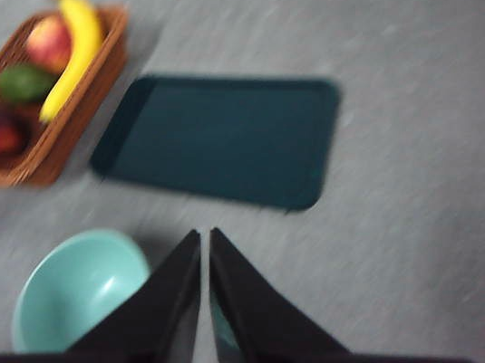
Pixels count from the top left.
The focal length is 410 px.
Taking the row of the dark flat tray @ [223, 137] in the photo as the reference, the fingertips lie below it.
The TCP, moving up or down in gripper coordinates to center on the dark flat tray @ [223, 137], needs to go 8cm down.
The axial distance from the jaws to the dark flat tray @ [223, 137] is 31cm.
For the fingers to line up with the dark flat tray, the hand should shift 2cm right.
